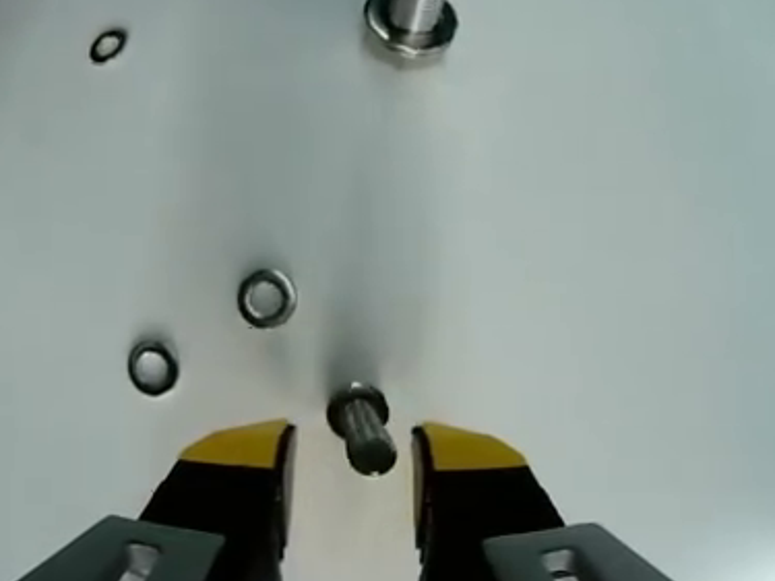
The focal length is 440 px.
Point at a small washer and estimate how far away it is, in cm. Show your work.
Location: (265, 298)
Edge pixels: (238, 298), (296, 298)
Apparent size = 296 − 238 = 58 px
Physical size ≈ 1.9 cm
Distance from the camera = focal length × physical size ÷ apparent size = 440 × 1.9 ÷ 58 = 14.4 cm
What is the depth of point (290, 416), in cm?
13.2
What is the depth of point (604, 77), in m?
0.166
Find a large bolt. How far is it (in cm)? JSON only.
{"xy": [408, 15], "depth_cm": 13.9}
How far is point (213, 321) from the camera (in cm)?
13.9
